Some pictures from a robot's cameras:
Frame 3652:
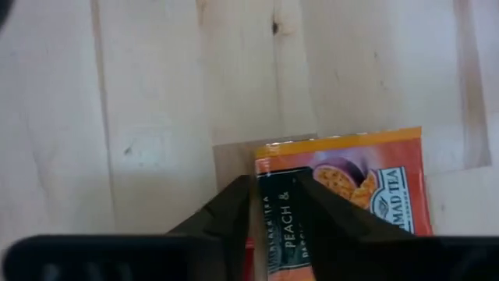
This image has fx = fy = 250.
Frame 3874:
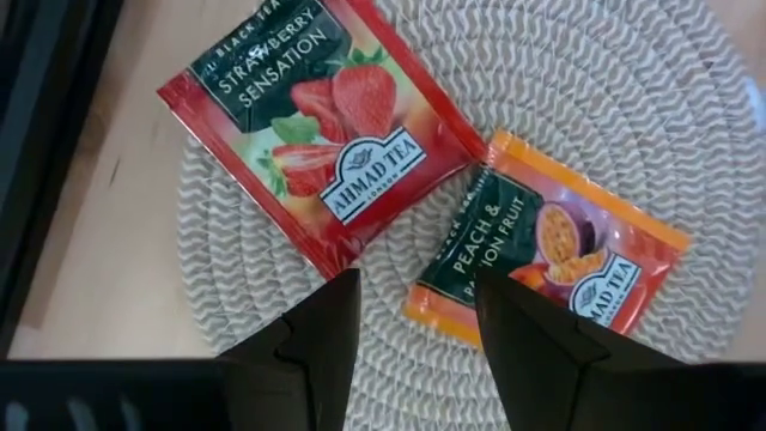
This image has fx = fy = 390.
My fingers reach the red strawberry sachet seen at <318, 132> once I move 3 cm to the left, 4 cm up and 2 cm forward.
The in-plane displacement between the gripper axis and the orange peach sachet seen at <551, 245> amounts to 4 cm to the right and 1 cm up.
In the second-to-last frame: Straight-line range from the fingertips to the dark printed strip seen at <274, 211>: 2 cm.
